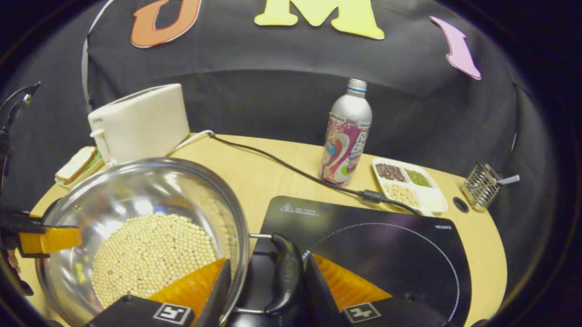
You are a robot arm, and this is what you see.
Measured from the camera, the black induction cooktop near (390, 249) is 16.3 cm away.
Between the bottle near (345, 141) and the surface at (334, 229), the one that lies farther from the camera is the bottle near (345, 141).
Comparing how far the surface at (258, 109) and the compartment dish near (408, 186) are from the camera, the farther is the surface at (258, 109).
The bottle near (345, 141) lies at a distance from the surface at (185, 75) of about 48.9 cm.
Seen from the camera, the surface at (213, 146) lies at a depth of 41.4 cm.
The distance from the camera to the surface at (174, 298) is 6.4 cm.
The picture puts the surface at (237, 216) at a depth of 14.8 cm.
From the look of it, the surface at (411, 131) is 51.4 cm from the camera.
